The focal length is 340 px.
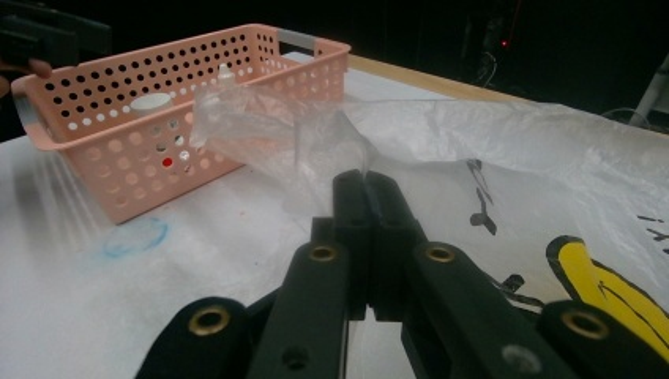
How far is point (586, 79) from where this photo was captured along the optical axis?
1.463 meters

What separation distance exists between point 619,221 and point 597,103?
1.563 metres

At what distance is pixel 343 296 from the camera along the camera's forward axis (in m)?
0.061

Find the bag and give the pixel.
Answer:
[275, 135]

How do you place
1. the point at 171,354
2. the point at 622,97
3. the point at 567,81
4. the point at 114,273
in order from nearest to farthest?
the point at 171,354
the point at 114,273
the point at 622,97
the point at 567,81

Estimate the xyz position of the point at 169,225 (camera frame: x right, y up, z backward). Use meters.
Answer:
(-0.134, -0.028, -0.280)

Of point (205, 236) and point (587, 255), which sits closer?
point (587, 255)

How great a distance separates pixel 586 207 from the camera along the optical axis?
0.254 m

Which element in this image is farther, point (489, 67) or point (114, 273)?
point (489, 67)

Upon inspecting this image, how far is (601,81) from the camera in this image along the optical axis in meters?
1.406

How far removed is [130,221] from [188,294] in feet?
0.344

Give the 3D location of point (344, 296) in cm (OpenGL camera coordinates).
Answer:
(0.2, -1.9, -6.1)

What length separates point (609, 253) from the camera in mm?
222

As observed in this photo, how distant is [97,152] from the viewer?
244mm

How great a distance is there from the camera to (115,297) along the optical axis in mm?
226

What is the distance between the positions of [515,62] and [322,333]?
2.037 meters

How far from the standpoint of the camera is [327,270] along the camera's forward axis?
0.068 meters

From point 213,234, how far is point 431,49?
1646 millimetres
